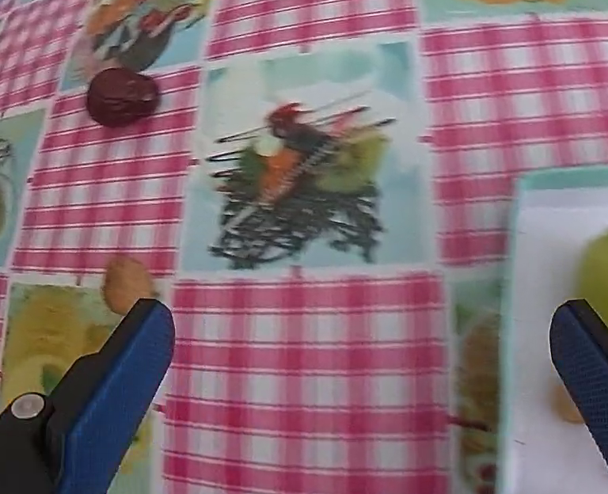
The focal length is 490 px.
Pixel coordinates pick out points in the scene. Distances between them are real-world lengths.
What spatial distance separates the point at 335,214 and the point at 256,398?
0.088m

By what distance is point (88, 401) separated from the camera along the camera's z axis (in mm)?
78

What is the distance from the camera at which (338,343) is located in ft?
0.650

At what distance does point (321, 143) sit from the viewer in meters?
0.229

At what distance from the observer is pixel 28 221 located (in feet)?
0.892

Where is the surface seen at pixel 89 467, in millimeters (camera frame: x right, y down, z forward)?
(-38, 40, 73)

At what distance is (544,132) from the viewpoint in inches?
7.81

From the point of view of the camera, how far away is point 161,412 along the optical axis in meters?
0.210

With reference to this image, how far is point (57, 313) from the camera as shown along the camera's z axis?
24.3 centimetres

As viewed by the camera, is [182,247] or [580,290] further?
[182,247]

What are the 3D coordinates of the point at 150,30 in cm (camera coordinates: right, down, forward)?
(-10.5, -13.9, 28.8)

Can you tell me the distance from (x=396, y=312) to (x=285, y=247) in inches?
2.26

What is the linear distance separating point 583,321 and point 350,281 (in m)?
0.121

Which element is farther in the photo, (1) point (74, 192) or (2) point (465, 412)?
(1) point (74, 192)

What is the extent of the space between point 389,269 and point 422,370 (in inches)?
1.75

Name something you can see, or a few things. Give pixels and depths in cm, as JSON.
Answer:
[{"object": "loose kiwi", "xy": [126, 281], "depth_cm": 21.2}]

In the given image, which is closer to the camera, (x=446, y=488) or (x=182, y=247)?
(x=446, y=488)

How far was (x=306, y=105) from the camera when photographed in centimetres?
23.7
